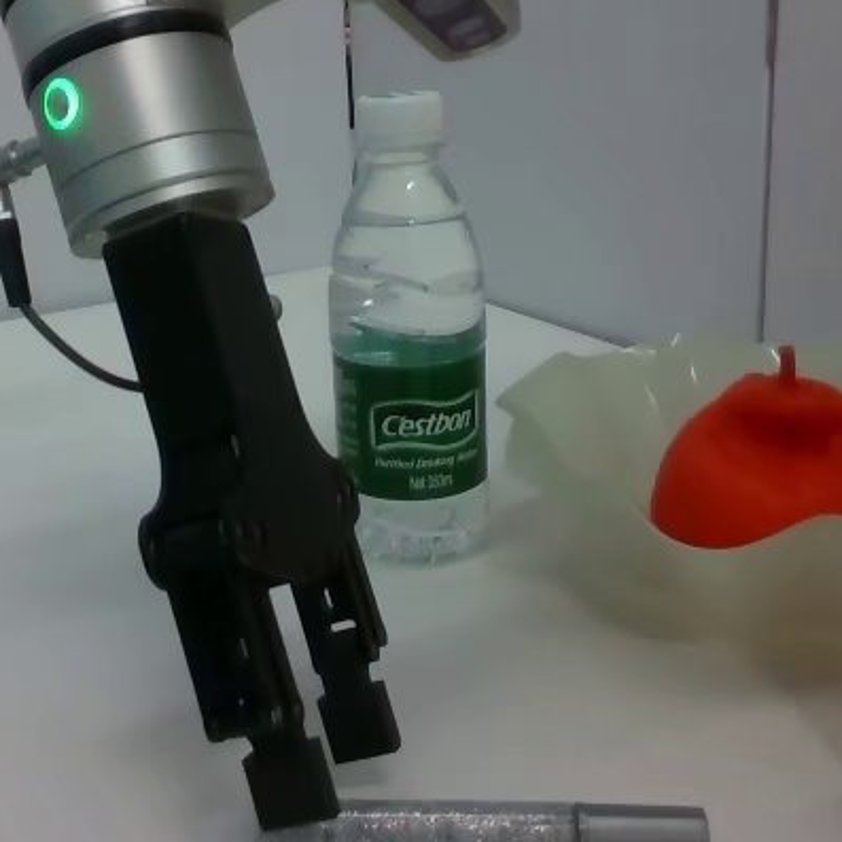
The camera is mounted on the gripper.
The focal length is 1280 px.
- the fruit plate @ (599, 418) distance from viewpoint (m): 0.532
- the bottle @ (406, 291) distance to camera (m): 0.463
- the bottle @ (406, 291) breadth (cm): 5.6
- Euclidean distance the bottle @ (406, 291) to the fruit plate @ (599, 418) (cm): 12.2
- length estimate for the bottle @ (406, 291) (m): 0.174
